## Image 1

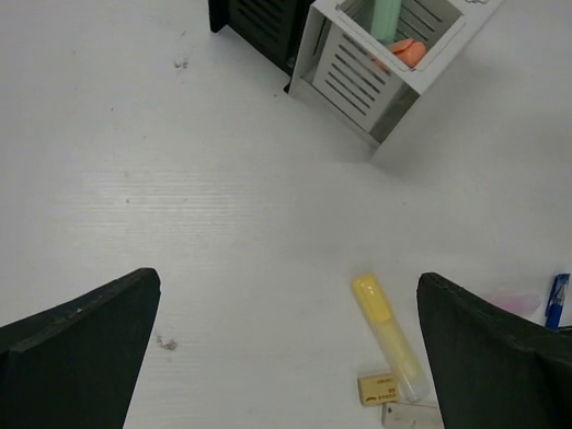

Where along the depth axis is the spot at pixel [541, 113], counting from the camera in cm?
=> 47.6 centimeters
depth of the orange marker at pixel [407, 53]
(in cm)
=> 32.1 centimeters
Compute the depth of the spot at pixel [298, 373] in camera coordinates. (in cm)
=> 36.5 centimeters
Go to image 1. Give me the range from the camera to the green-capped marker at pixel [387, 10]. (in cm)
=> 35.5 centimeters
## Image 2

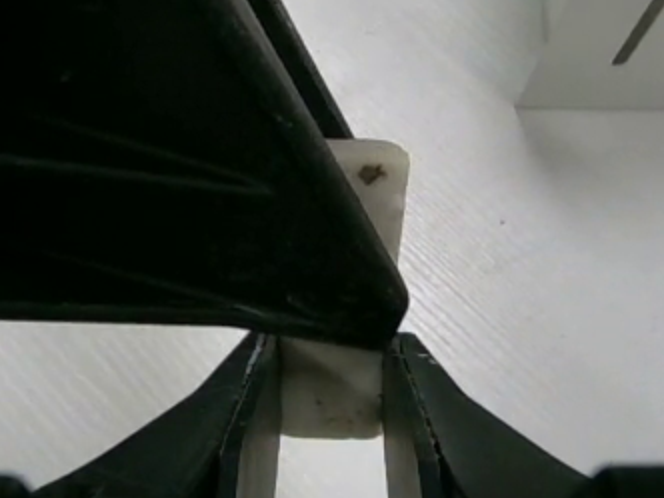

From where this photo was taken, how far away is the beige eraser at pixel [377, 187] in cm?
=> 13.3 centimeters
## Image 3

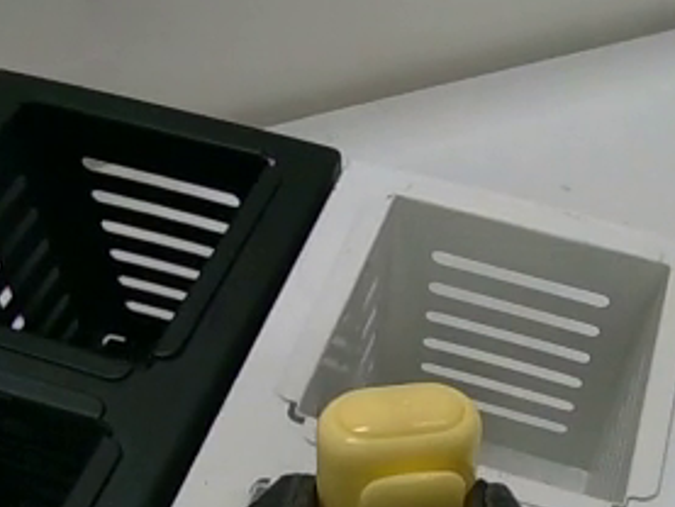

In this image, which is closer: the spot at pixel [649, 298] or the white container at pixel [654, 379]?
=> The white container at pixel [654, 379]
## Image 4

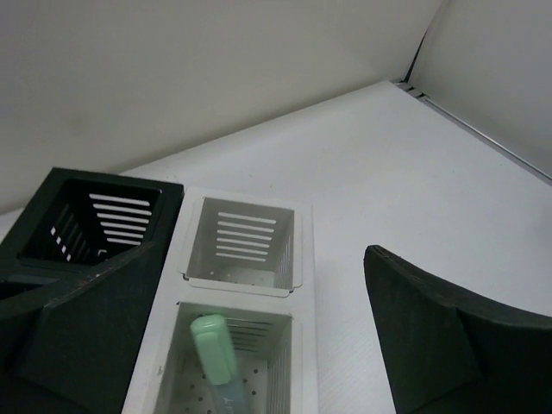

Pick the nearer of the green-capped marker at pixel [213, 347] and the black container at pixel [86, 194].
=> The green-capped marker
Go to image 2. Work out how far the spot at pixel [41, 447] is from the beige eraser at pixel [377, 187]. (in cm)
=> 20.7 centimeters
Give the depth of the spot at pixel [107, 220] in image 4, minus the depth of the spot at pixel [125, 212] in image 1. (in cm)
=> -8.5 centimeters
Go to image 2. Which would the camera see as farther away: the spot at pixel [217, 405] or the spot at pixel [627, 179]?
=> The spot at pixel [627, 179]
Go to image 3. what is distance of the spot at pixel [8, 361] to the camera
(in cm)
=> 21.9 centimeters
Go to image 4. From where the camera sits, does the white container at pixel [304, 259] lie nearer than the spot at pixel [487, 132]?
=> Yes
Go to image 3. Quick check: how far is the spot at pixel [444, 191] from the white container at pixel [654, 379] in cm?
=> 7.6 centimeters
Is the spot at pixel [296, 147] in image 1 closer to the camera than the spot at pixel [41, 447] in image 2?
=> No
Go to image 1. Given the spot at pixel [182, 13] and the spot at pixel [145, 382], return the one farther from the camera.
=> The spot at pixel [182, 13]
